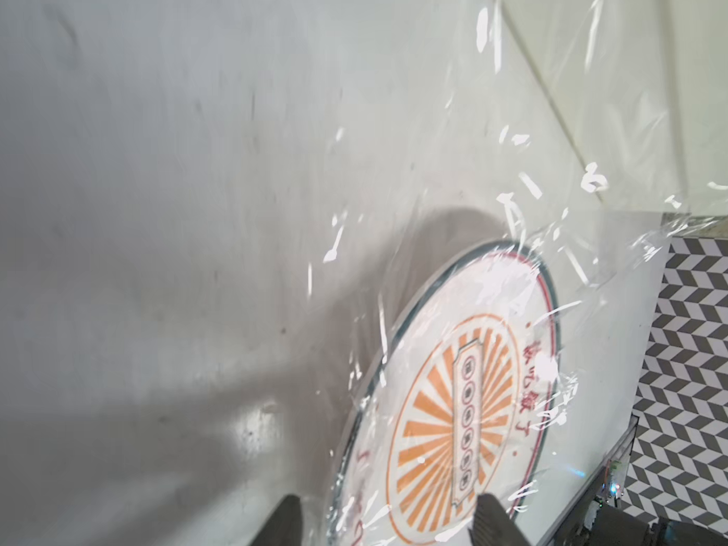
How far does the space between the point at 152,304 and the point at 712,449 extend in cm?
87.5

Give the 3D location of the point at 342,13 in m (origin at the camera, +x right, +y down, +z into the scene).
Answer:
(-0.006, -0.066, 0.099)

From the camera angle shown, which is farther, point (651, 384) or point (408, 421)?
point (651, 384)

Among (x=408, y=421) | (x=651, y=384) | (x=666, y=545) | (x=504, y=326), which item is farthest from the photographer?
(x=651, y=384)

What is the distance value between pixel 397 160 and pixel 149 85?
7.2cm

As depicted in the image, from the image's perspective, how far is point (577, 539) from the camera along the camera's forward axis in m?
0.390

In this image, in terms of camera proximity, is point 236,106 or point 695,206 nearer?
point 236,106

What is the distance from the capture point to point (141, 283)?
0.076m

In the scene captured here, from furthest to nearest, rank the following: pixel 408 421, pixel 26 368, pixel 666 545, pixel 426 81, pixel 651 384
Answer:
1. pixel 651 384
2. pixel 666 545
3. pixel 408 421
4. pixel 426 81
5. pixel 26 368

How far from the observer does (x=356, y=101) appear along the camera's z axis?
0.346 feet

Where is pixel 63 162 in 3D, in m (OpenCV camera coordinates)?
(-0.056, -0.019, 0.064)

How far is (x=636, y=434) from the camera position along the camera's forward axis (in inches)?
26.46

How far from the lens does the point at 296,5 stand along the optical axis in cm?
9.0

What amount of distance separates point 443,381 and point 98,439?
0.400 ft

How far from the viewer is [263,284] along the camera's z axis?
97mm

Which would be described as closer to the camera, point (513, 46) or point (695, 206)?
point (513, 46)

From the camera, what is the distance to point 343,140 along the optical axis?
10.4 cm

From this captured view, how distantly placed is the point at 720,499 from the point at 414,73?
34.45 inches

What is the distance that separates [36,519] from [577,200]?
0.270m

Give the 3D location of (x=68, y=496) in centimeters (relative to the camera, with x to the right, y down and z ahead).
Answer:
(-6.6, 4.6, 7.3)

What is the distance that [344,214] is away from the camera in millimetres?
108

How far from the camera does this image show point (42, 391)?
6.7cm

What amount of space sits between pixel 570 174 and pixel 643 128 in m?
0.045
